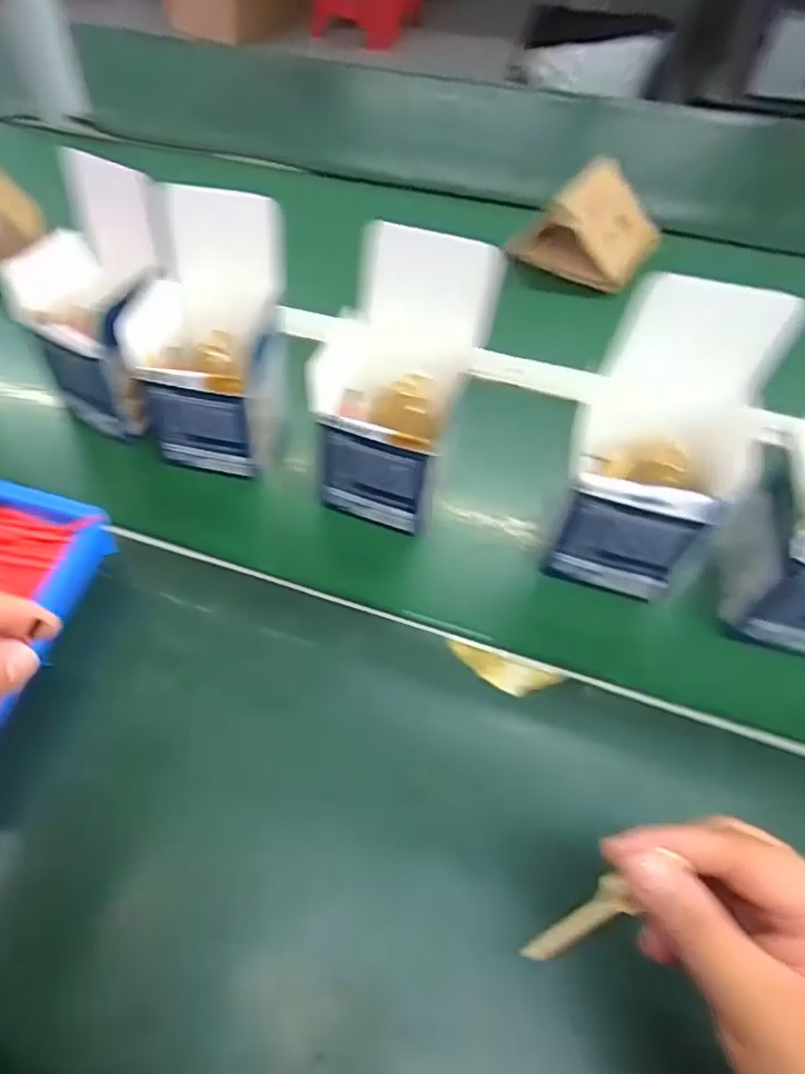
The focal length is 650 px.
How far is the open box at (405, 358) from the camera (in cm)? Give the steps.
Endpoints: (440, 231), (340, 511)
Real span ≈ 20.1 cm
Apparent span = sqrt((440 - 340)^2 + (511 - 231)^2) = 297 px
Distance = focal length * real span / apparent span = 650 * 20.1 / 297 = 44.0 cm
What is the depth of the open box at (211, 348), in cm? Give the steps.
Endpoints: (203, 186), (198, 469)
Real span ≈ 20.6 cm
Apparent span = sqrt((203 - 198)^2 + (469 - 186)^2) = 283 px
Distance = focal length * real span / apparent span = 650 * 20.6 / 283 = 47.3 cm
